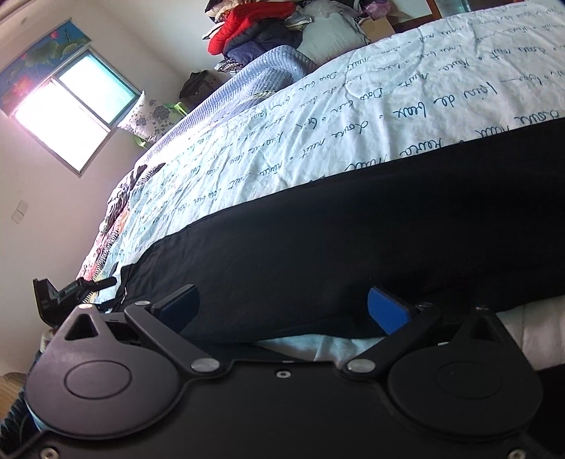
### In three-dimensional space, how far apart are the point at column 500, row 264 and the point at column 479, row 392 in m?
0.097

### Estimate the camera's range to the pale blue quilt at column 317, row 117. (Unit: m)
0.319

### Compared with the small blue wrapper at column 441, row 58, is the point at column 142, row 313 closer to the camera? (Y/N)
not in the image

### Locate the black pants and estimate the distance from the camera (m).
column 353, row 240, 0.180 m

